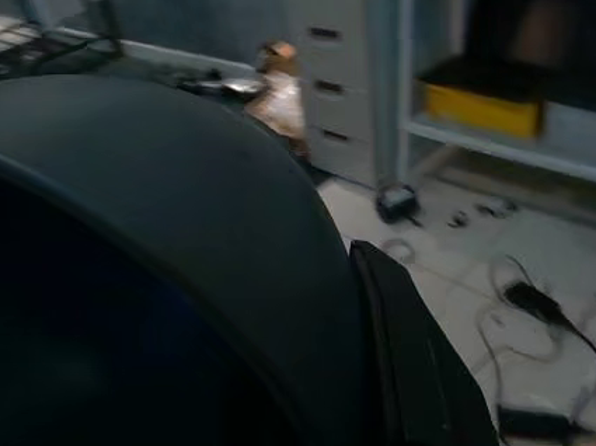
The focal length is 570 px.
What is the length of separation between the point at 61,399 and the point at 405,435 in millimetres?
107

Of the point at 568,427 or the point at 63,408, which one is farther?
the point at 568,427

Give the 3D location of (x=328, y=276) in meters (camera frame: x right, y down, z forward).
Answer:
(0.004, 0.007, 0.075)

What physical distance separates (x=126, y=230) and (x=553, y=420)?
1038 mm

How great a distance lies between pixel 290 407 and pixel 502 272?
1.240 meters

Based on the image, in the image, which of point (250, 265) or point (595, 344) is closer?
point (250, 265)

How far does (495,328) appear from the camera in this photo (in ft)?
3.664

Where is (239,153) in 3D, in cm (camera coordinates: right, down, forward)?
(-0.8, -1.0, 8.1)

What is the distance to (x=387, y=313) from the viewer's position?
0.081 meters

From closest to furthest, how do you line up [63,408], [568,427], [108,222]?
1. [108,222]
2. [63,408]
3. [568,427]

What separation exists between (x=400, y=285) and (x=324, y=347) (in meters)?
0.023

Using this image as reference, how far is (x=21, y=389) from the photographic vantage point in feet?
0.455

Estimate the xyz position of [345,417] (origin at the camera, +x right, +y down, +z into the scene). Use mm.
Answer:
(6, 23, 69)

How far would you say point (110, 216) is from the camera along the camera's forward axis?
60mm

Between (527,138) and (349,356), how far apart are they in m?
1.296

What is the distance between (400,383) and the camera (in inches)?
2.81

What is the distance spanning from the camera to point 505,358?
3.496ft

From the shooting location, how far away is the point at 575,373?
1021 millimetres

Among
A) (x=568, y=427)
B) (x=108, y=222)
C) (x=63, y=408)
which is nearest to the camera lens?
(x=108, y=222)

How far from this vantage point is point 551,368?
1037 millimetres

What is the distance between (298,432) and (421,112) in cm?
142.5

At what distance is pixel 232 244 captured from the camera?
0.067 meters

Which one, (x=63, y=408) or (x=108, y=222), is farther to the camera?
(x=63, y=408)
